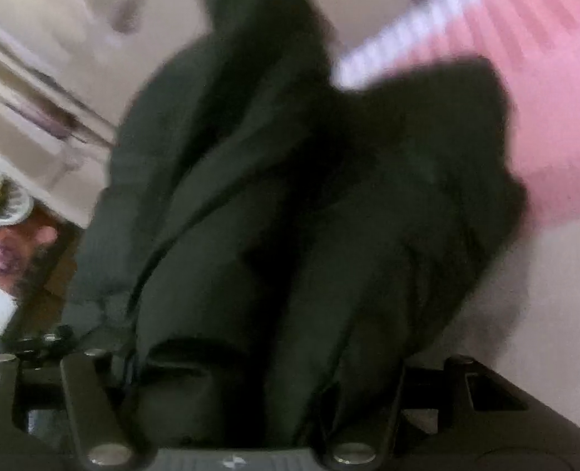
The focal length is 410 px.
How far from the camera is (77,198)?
960mm

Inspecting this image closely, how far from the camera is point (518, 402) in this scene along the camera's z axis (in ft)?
0.226

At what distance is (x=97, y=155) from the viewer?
2.375 feet

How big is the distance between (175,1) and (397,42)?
11.38 inches

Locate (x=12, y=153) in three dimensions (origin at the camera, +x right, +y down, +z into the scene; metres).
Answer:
(-0.728, -0.222, 0.908)

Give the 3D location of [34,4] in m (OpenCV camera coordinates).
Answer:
(-0.398, -0.378, 0.497)

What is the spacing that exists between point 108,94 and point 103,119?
0.058 meters

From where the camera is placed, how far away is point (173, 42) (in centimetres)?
53.1

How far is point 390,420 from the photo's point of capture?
2.62 inches

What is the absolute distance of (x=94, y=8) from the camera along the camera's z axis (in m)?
0.502

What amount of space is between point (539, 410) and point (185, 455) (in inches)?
2.52

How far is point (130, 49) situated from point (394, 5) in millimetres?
401

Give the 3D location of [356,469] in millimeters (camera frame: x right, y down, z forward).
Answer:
(11, 35, 55)

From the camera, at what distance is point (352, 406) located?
70 millimetres

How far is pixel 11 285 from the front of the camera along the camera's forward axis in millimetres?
999

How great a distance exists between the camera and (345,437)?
6.3cm

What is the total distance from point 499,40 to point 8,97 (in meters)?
0.856

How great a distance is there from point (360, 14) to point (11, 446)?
45.9cm
